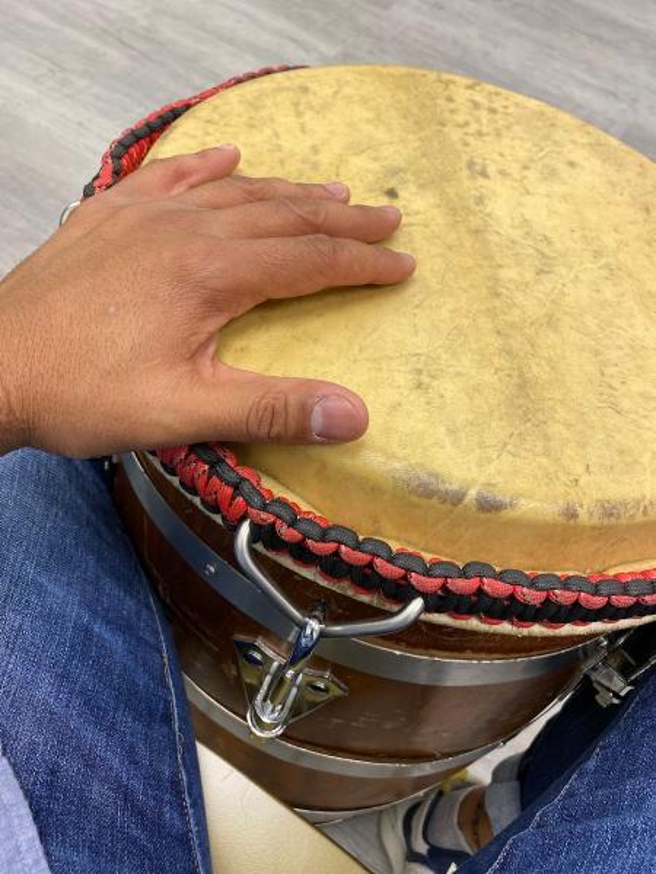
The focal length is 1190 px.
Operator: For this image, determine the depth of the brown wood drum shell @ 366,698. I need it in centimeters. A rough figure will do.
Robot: 59 centimeters
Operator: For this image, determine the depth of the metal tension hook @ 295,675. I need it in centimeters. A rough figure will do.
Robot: 56 centimeters
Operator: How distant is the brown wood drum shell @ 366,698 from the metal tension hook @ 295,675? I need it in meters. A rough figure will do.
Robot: 0.05 meters
